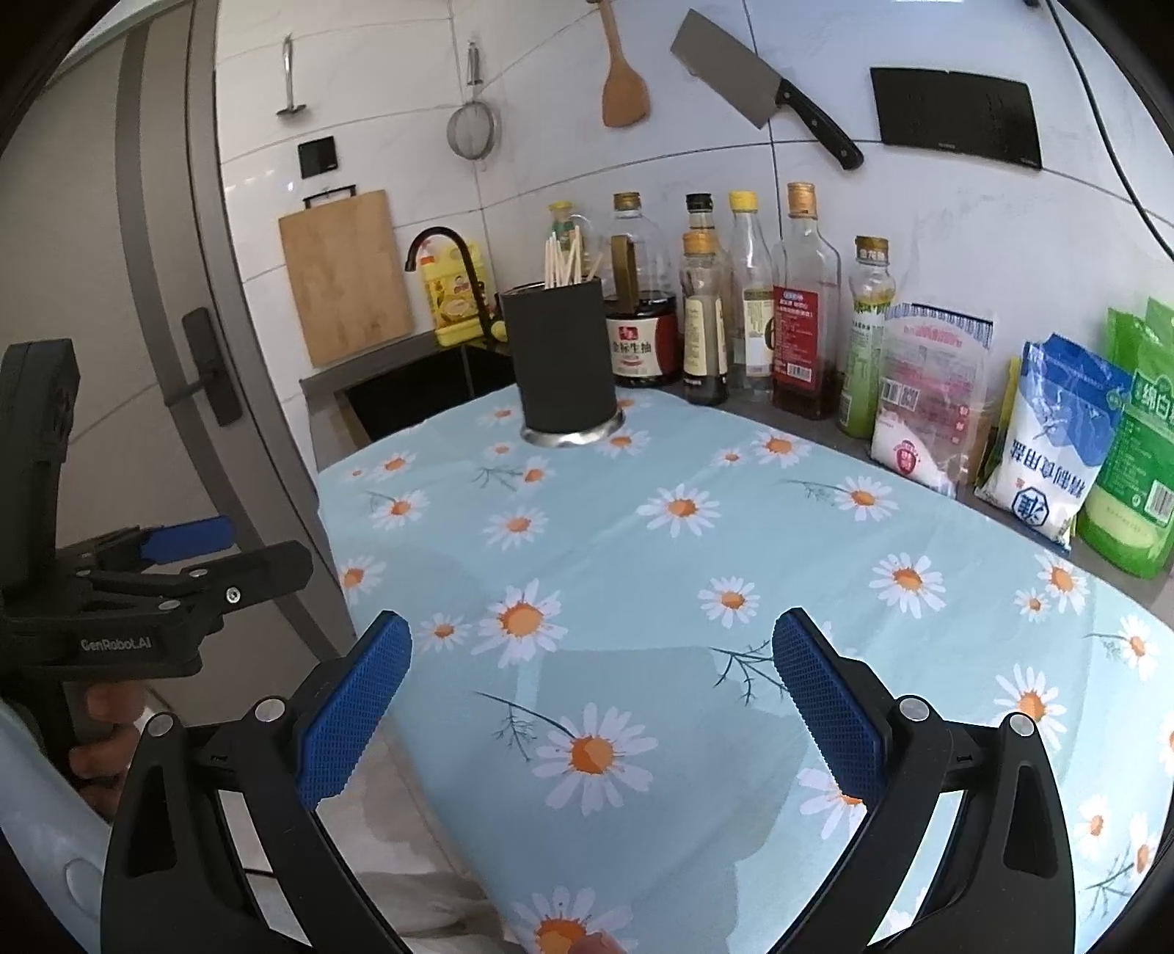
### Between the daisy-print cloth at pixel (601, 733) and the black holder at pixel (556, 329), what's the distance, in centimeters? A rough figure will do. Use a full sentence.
The distance separating the daisy-print cloth at pixel (601, 733) and the black holder at pixel (556, 329) is roughly 35 centimeters.

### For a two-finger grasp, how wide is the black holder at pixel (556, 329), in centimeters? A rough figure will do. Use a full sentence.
The true width of the black holder at pixel (556, 329) is 10 centimeters.

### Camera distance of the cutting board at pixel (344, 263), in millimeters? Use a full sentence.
The z-distance from the camera to the cutting board at pixel (344, 263) is 798 millimeters.

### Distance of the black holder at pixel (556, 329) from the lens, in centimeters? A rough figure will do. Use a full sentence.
The camera sees the black holder at pixel (556, 329) at a depth of 42 centimeters.

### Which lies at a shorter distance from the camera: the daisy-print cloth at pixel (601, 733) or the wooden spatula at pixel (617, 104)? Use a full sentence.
Of the daisy-print cloth at pixel (601, 733) and the wooden spatula at pixel (617, 104), the one in front from the camera's view is the daisy-print cloth.

